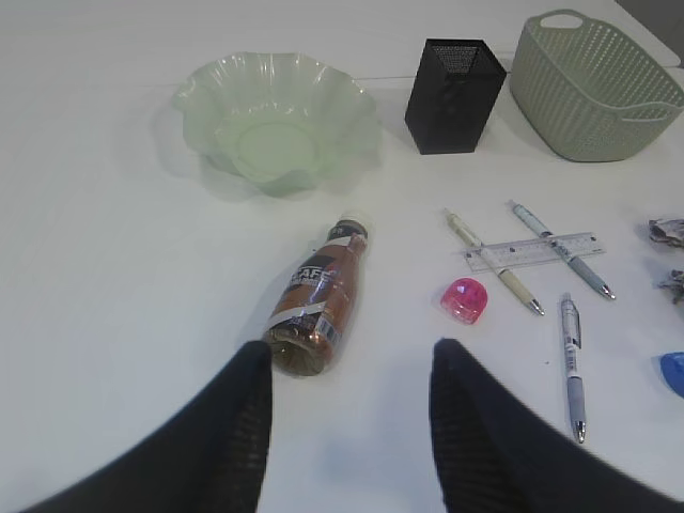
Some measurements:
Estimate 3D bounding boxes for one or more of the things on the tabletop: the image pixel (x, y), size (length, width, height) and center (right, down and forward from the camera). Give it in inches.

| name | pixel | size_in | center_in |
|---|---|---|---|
| pink pencil sharpener | [465, 299] | [1.4, 1.3, 0.8] | [4.4, 1.6, 19.1] |

